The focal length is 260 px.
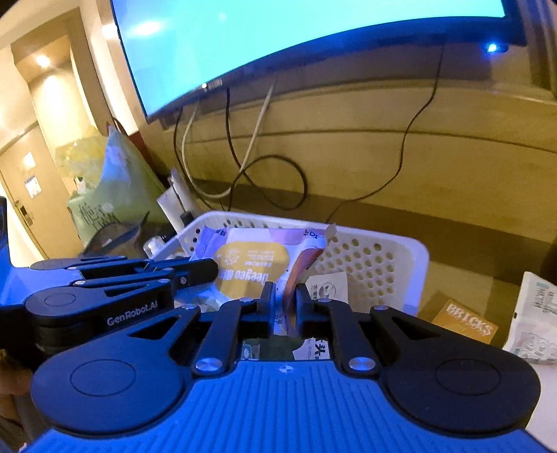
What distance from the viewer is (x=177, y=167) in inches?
33.65

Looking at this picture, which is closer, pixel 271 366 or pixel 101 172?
pixel 271 366

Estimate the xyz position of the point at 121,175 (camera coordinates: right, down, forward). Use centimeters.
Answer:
(-50.2, -15.2, 66.2)

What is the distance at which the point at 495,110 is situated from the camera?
0.620 ft

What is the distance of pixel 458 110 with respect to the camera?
0.222m

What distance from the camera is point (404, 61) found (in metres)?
0.235

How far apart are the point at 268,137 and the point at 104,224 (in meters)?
0.599

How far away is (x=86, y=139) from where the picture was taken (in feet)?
2.128

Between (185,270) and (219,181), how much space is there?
21.59 inches

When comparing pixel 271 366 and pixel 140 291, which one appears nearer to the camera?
pixel 271 366

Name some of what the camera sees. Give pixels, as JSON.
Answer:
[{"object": "white pouch", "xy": [536, 314]}]

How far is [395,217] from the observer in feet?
1.218

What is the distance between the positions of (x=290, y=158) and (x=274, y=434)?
45.1cm

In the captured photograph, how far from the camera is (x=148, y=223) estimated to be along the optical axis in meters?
0.669

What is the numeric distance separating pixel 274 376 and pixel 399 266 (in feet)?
0.637

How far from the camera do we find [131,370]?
0.046 metres

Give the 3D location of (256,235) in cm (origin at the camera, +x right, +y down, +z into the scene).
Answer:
(-2.1, 0.7, 18.3)

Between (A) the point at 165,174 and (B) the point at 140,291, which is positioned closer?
(B) the point at 140,291
